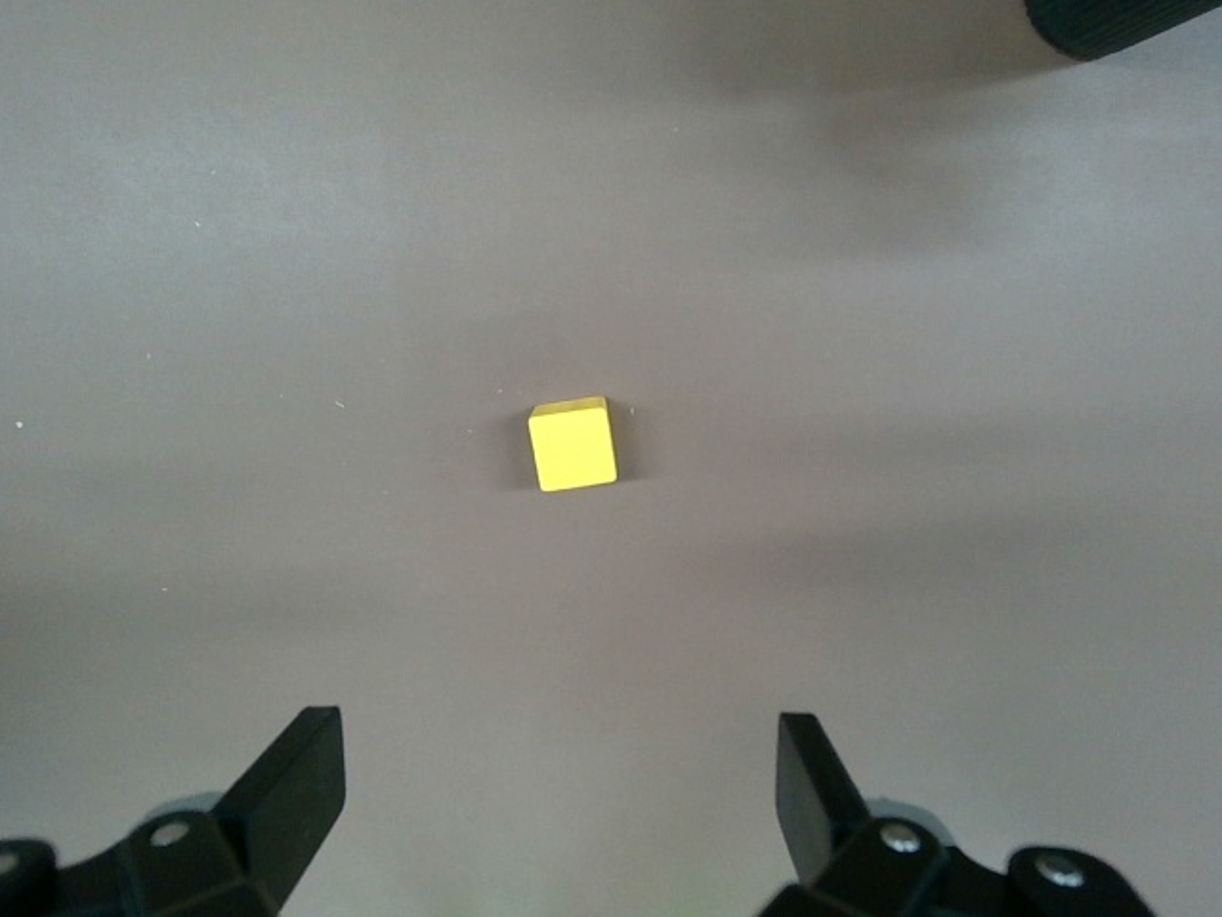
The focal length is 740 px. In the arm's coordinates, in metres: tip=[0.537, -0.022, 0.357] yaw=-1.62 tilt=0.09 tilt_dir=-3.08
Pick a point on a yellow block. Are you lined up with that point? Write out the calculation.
Yellow block: pixel (569, 430)
Going straight down, the gripper lands at: (588, 455)
Offset right in the picture ≈ -0.011 m
Offset up in the picture ≈ 0.016 m
Picture right, in the arm's axes = (cos(yaw), sin(yaw)) = (cos(-1.62), sin(-1.62)) = (-0.049, -0.999)
Picture up, in the arm's axes = (-sin(yaw), cos(yaw)) = (0.999, -0.049)
Move = offset right · picture right + offset up · picture up = -0.011 · (-0.049, -0.999) + 0.016 · (0.999, -0.049) = (0.017, 0.010) m
New position = tip + move = (0.537, -0.022) + (0.017, 0.010) = (0.554, -0.012) m
Length of the move = √(0.017² + 0.010²) = 0.01972 m
Lined up (within 0.02 m)? 0.01972 < 0.02, so yes
